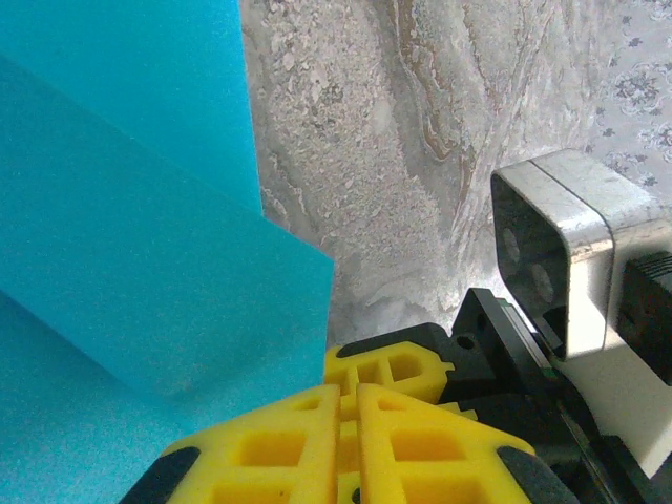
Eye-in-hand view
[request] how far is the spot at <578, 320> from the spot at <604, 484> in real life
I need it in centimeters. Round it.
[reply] Around 5 centimeters, point to point.
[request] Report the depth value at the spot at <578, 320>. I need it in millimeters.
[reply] 94 millimeters or so.
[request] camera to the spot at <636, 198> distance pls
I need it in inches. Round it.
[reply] Roughly 3 inches from the viewpoint.
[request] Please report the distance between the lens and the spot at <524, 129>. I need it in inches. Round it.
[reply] The spot at <524, 129> sits about 11 inches away.
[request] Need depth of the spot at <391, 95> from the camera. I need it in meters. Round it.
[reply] Estimated at 0.14 meters.
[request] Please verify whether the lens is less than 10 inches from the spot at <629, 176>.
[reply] no
